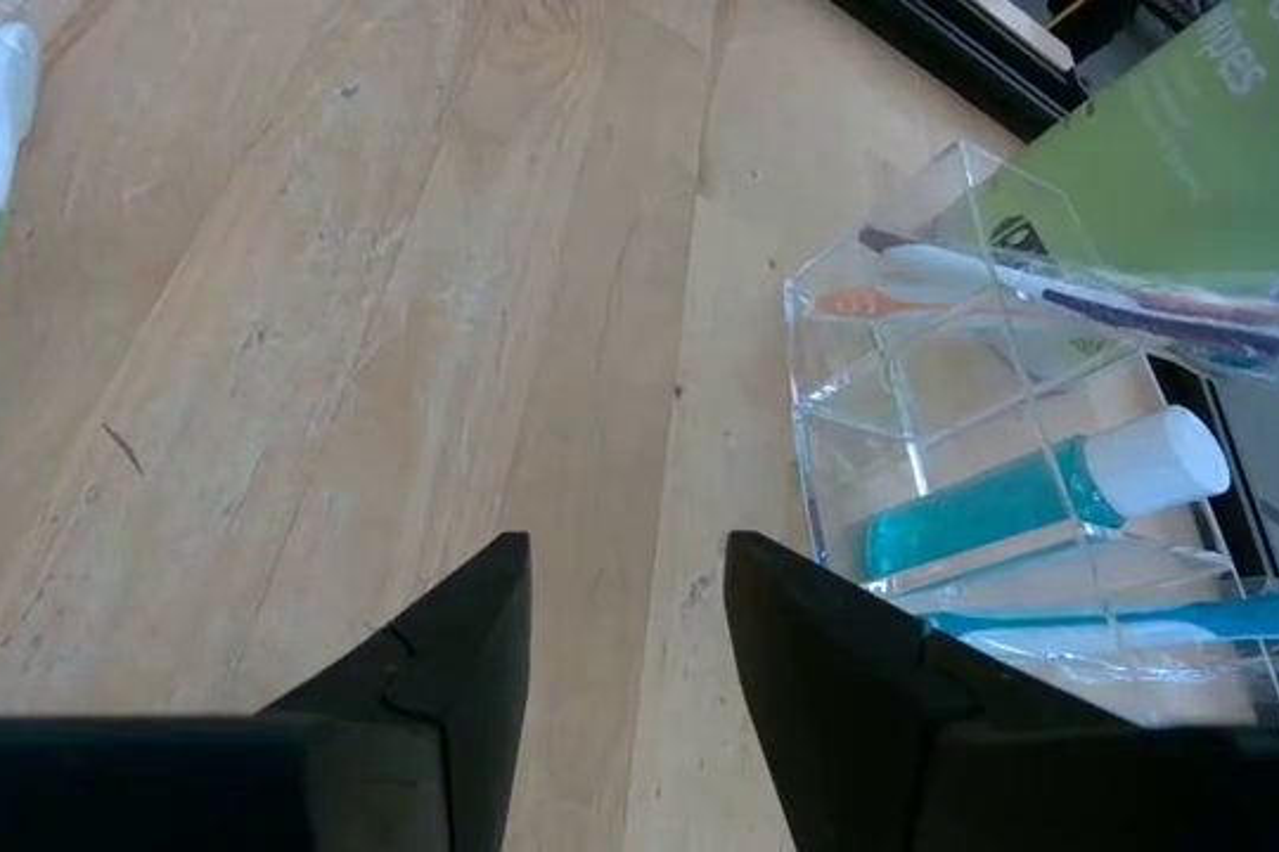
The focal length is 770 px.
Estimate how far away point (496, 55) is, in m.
0.269
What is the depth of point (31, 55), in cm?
17.8
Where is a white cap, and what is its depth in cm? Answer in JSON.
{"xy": [1157, 462], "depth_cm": 17.6}
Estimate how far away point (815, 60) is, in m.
0.383
